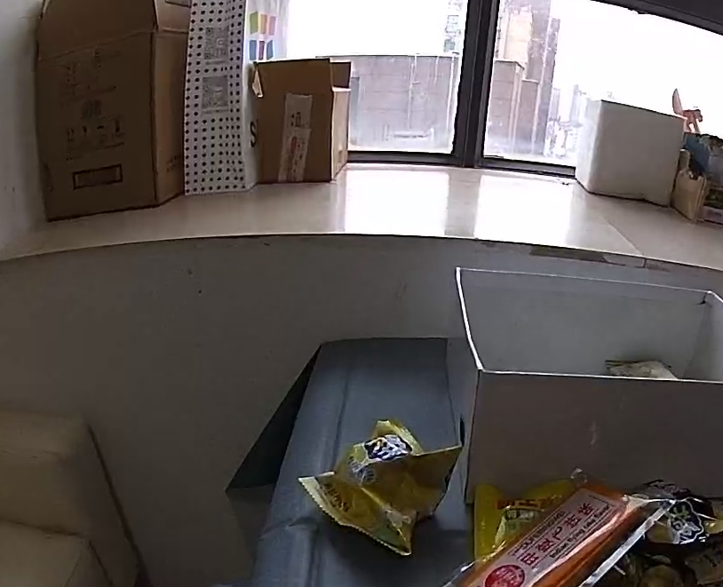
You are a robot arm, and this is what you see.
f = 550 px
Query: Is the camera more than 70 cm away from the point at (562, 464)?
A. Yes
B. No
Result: B
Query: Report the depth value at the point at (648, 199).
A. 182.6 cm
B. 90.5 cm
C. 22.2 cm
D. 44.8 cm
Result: B
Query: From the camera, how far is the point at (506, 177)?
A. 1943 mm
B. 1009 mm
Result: B
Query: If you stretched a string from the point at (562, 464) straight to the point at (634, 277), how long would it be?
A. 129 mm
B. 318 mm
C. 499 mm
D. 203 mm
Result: B
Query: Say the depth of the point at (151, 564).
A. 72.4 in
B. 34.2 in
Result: B
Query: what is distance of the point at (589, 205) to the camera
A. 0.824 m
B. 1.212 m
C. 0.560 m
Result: A
